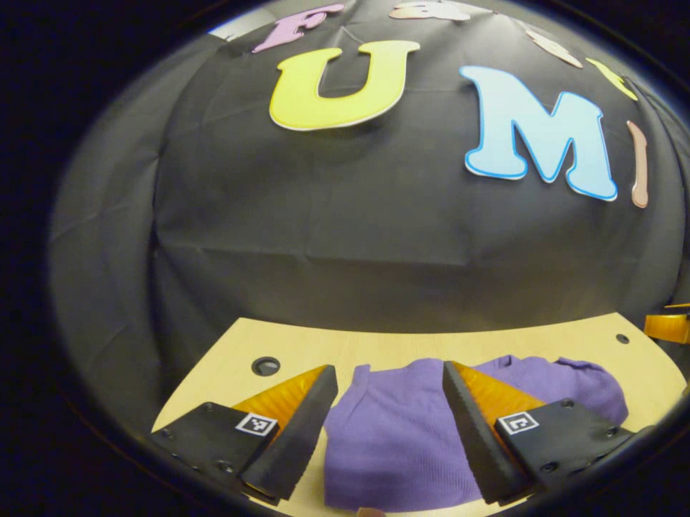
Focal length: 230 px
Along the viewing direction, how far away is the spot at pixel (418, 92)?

Roughly 30.7 cm

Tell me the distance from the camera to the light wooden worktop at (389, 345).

Roughly 43.7 cm

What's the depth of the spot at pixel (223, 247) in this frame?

Roughly 54.4 cm

